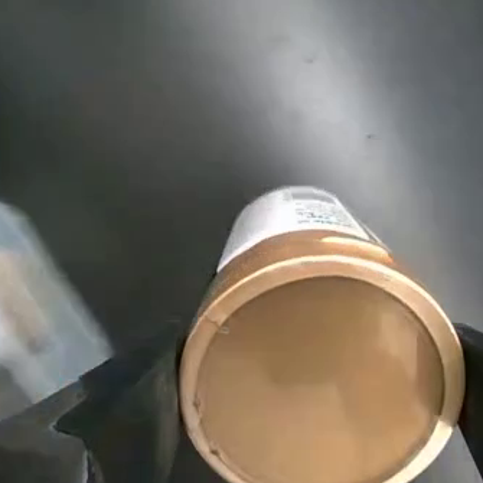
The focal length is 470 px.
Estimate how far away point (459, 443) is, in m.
0.281
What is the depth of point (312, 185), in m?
0.253
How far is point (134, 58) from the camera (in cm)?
24.1
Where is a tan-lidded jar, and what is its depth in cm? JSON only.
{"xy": [322, 372], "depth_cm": 9.6}
